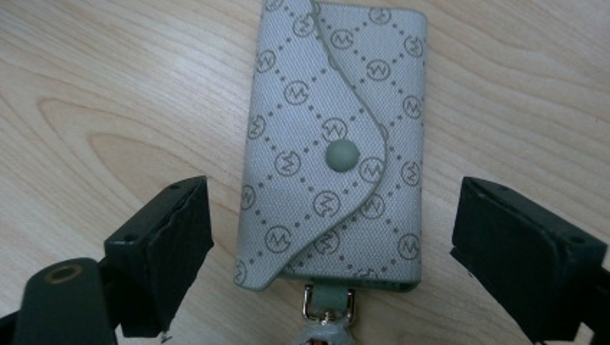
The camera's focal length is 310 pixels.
[request] The grey-green key case at pixel (334, 144) and the spot at pixel (39, 131): distance, in cm? Number only.
[reply] 12.7
[request] Say the depth of the grey-green key case at pixel (334, 144). (Unit: cm) Number only.
[reply] 10.3
[request] Compute the depth of the spot at pixel (46, 194) in camera coordinates. (Unit: cm) Number only.
[reply] 12.8
[request] Roughly how far is the spot at pixel (566, 75) from the spot at pixel (249, 81) in the actual scene, in cm? Number only.
[reply] 13.3
